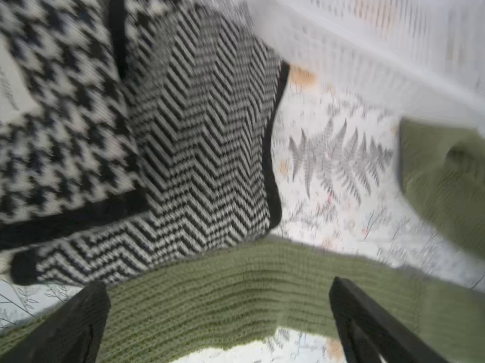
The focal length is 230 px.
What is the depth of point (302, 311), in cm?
25.5
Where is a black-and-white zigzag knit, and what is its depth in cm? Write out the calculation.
Position in the image: (205, 78)
Edges: (134, 275), (221, 16)
Apparent size = √((221 − 134)² + (275 − 16)²) = 273 px
Actual size ≈ 22.8 cm
Depth = focal length × actual size ÷ apparent size = 230 × 22.8 ÷ 273 = 19.2 cm
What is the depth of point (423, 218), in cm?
31.5
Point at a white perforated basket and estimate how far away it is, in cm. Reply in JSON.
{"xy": [403, 23], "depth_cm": 35.4}
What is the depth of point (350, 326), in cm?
8.2
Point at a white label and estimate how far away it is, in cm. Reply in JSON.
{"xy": [1, 76], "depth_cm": 17.5}
